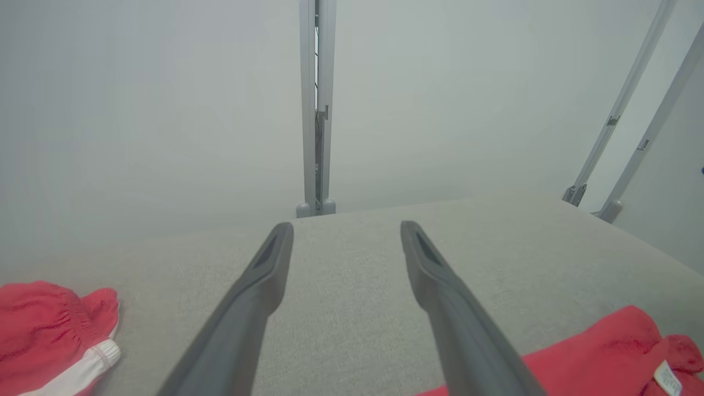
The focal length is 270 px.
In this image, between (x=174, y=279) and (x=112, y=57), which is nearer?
(x=174, y=279)

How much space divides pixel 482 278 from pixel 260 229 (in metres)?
0.330

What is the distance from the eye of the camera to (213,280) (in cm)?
31.9

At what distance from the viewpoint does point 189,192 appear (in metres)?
0.630

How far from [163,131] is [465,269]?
624mm

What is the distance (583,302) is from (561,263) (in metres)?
0.077

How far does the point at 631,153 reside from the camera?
88.5cm

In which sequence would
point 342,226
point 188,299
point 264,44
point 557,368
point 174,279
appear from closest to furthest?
point 557,368
point 188,299
point 174,279
point 342,226
point 264,44

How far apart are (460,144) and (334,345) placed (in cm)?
71.2

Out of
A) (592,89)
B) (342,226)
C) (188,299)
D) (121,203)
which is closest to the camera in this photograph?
(188,299)

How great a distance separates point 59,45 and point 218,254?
18.94 inches

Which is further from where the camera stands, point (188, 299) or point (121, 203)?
point (121, 203)

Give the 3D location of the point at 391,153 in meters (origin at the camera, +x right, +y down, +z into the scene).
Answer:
(0.111, -0.157, 0.745)

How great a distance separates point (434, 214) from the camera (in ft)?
1.606

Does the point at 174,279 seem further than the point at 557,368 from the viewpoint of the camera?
Yes

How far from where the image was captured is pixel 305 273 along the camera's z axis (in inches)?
13.22

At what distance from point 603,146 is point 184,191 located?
138.2cm

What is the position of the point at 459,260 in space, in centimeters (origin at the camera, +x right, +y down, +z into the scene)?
(14.9, 6.9, 37.1)

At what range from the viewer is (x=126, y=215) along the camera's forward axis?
615 millimetres

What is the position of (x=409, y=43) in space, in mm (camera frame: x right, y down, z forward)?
(133, -382, 609)

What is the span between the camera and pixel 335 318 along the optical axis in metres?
0.281

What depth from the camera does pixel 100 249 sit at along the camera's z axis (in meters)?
0.372

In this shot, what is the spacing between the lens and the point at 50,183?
0.534 m
